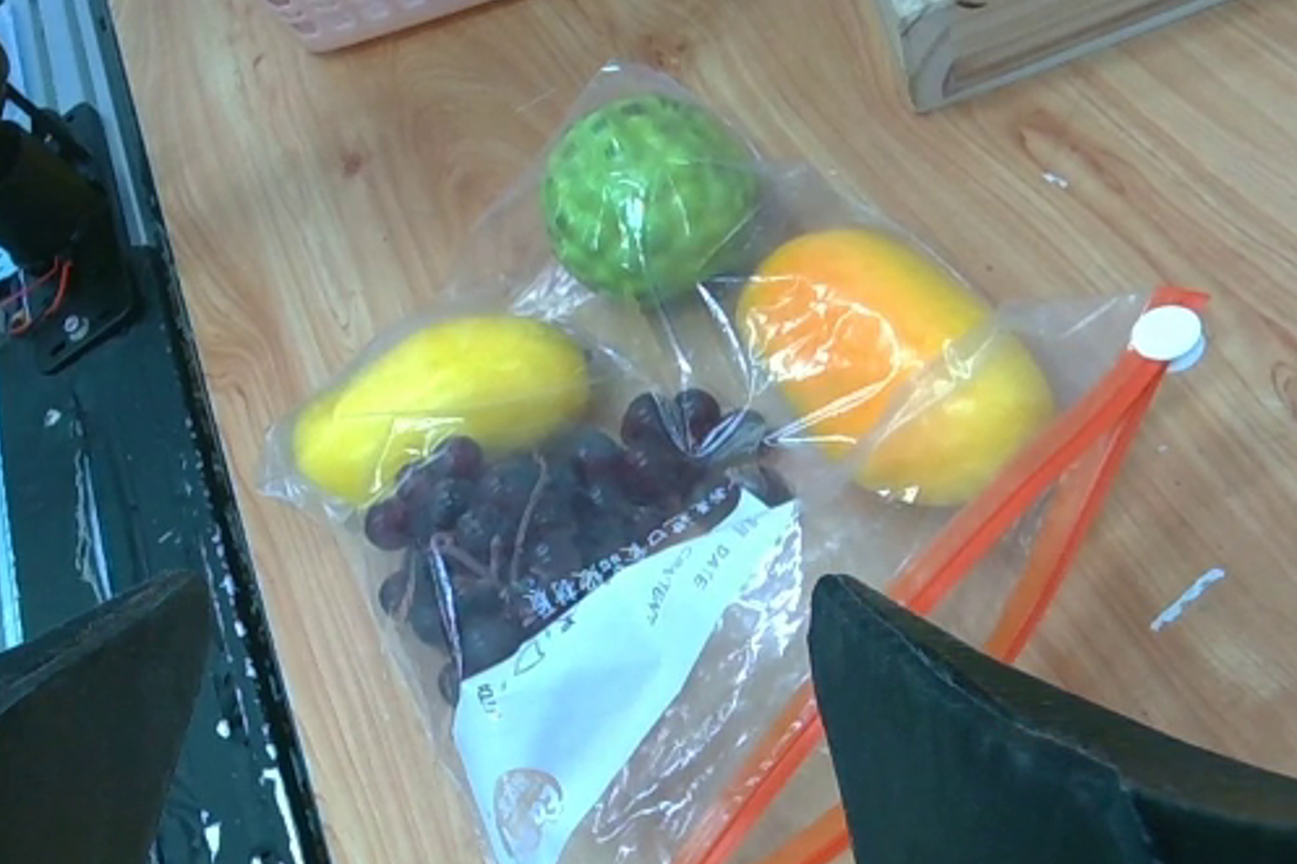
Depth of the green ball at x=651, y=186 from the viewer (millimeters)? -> 348 millimeters.
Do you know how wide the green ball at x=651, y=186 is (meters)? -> Somewhere near 0.077 meters.
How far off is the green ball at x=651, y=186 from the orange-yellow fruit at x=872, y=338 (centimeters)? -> Estimated: 9.6 centimeters.
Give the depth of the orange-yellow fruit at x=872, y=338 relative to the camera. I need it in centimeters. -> 30.1 centimeters from the camera.
